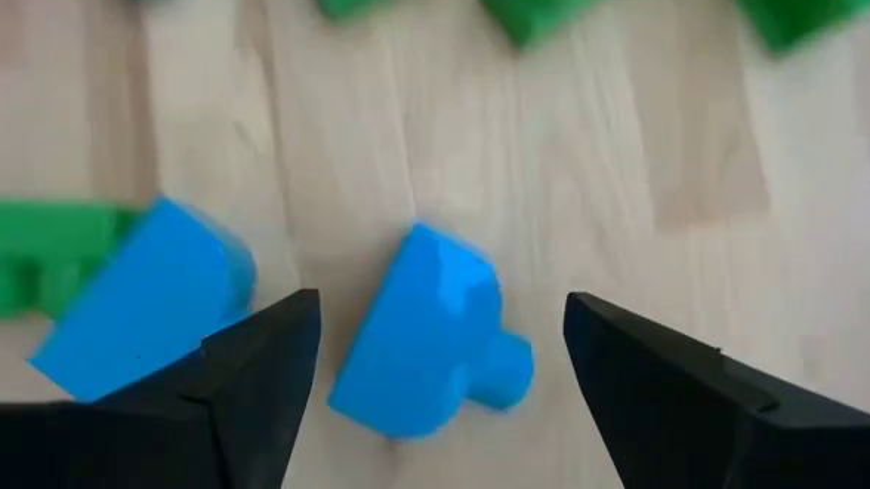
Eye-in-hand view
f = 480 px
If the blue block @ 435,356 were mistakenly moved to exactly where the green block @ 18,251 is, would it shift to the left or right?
left
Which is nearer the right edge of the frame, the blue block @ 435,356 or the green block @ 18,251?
the blue block
